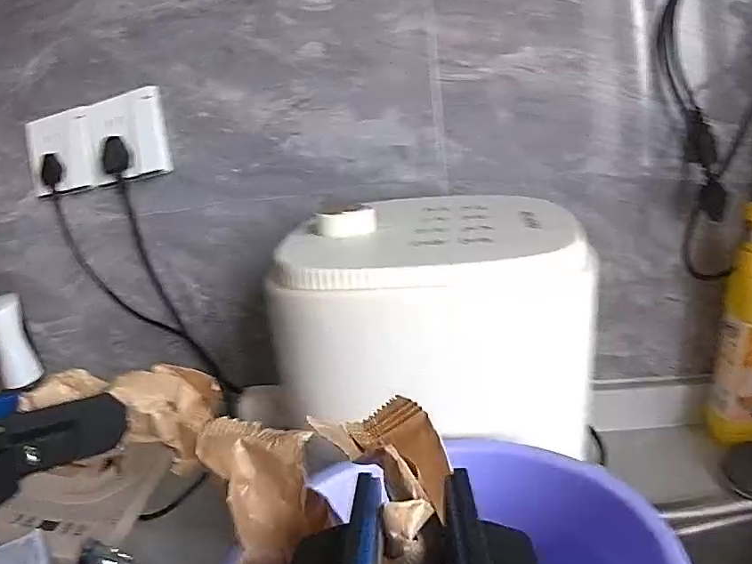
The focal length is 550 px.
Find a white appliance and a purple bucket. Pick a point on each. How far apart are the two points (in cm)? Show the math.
White appliance: pixel (460, 307), depth ≈ 27.1 cm
Purple bucket: pixel (594, 532), depth ≈ 25.0 cm
Difference across the image ≈ 13.1 cm
Depth difference = 27.1 − 25.0 = 2.1 cm
Total distance = √(difference across the image² + depth difference²) = √(13.1² + 2.1²) = 13.3 cm
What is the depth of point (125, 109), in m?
0.446
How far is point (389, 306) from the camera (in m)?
0.273
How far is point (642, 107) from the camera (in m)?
0.421
